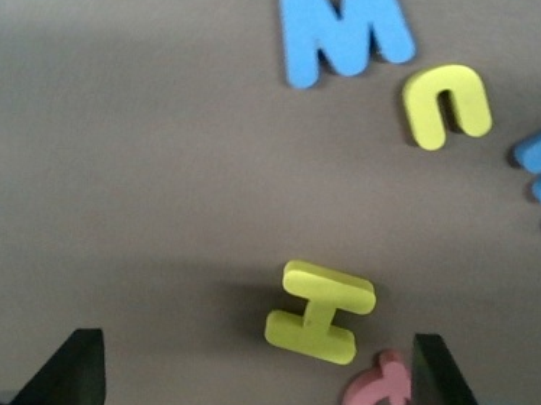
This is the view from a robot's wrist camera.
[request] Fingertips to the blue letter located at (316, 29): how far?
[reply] Around 0.100 meters, I'd say.
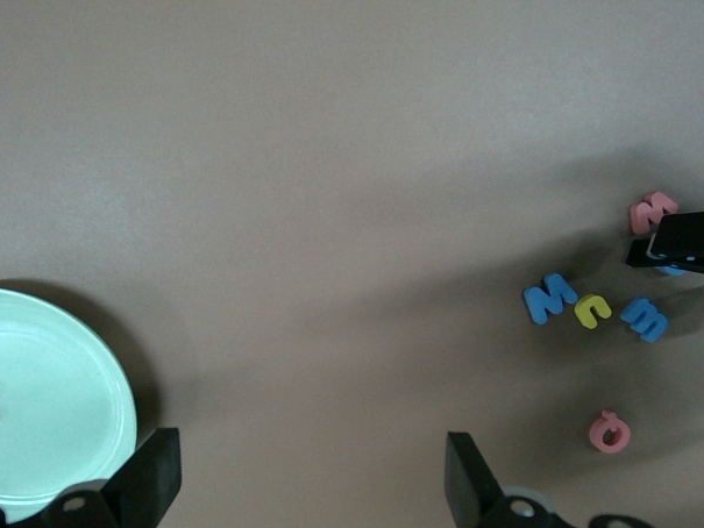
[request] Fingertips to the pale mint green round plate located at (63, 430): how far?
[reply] Around 0.281 meters, I'd say.
